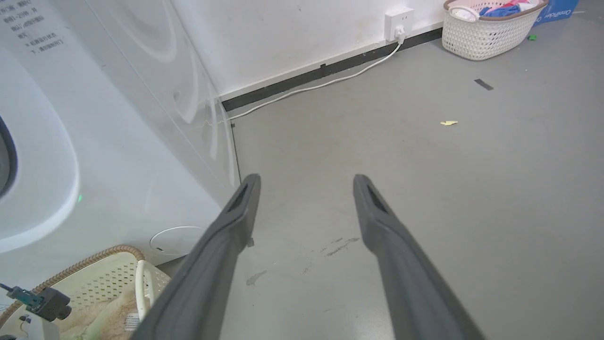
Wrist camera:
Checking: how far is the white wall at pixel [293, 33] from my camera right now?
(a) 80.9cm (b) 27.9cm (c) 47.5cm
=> (a)
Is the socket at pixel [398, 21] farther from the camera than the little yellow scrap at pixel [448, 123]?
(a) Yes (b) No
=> (a)
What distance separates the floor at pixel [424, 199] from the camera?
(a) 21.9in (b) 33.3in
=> (a)
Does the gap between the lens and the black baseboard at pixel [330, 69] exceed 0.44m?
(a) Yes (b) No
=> (a)
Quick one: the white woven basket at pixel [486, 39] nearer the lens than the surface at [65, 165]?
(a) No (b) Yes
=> (a)
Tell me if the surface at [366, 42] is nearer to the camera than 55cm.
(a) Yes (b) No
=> (b)
